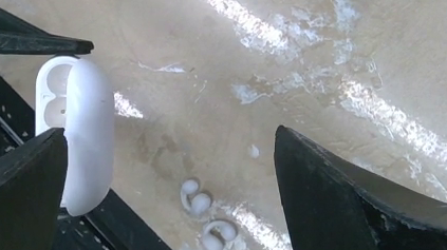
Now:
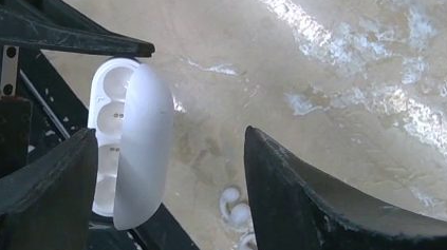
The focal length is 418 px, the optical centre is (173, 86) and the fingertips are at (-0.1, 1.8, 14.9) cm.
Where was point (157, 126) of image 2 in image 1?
[98, 114]
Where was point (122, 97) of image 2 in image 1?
[65, 92]
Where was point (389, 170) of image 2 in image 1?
[331, 145]
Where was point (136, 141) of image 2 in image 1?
[80, 130]
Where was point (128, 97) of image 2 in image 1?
[70, 91]
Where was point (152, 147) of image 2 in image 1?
[95, 134]
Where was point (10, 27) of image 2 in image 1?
out of view
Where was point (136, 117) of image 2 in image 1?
[79, 108]
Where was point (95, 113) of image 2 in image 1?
[41, 110]
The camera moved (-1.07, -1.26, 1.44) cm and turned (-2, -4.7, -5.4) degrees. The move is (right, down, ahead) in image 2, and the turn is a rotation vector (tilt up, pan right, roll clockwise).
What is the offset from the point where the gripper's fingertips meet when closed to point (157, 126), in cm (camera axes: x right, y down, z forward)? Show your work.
Match in image 1: (98, 114)
Lens distortion: small
With the camera's turn undone = (98, 114) rotated by (2, 4.7, 5.4) degrees = (131, 94)
Shift in y = 94 - 126 = -32 px
Pixels from centre = 94 - 86 = 8 px
Depth = (focal length · move down - pixels from centre · move ahead) / shift = (418 · (-1.26) - 8 · 1.44) / (-32) = (-526.68 - 11.52) / (-32) = -538.2 / (-32) = 16.8 cm
Right of the camera = (x - centre x) · depth / focal length = (157 - 173) · 16.8 / 418 = -0.6 cm
Down from the camera = (y - centre y) · depth / focal length = (126 - 86) · 16.8 / 418 = 1.6 cm
From the fingertips = (right, down, depth) - fingertips = (-0.6, 1.6, 16.8) - (-0.1, 1.8, 14.9) = (-0.5, -0.2, 1.9) cm
If I closed now, would that point be between the fingertips? maybe
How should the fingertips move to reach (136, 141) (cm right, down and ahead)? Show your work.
Match in image 1: (80, 130)
Lens distortion: small
With the camera's turn undone = (80, 130) rotated by (2, 4.7, 5.4) degrees = (113, 108)
Shift in y = 108 - 141 = -33 px
Pixels from centre = 108 - 86 = 22 px
Depth = (focal length · move down - pixels from centre · move ahead) / shift = (418 · (-1.26) - 22 · 1.44) / (-33) = (-526.68 - 31.68) / (-33) = -558.36 / (-33) = 16.9 cm
Right of the camera = (x - centre x) · depth / focal length = (136 - 173) · 16.9 / 418 = -1.5 cm
Down from the camera = (y - centre y) · depth / focal length = (141 - 86) · 16.9 / 418 = 2.2 cm
From the fingertips = (right, down, depth) - fingertips = (-1.5, 2.2, 16.9) - (-0.1, 1.8, 14.9) = (-1.4, 0.4, 2.0) cm
If I closed now, would that point be between the fingertips? maybe
